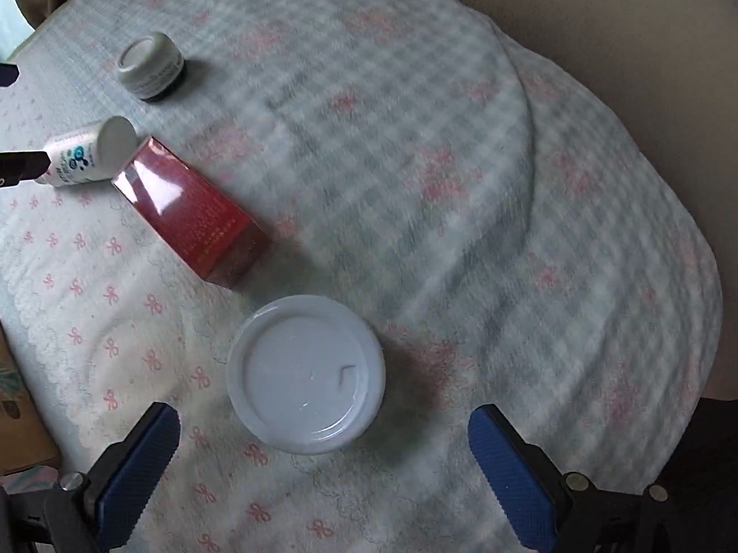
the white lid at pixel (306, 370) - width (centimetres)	6.7
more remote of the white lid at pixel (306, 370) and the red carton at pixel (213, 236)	red carton
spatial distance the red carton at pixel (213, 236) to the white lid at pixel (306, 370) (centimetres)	8.6
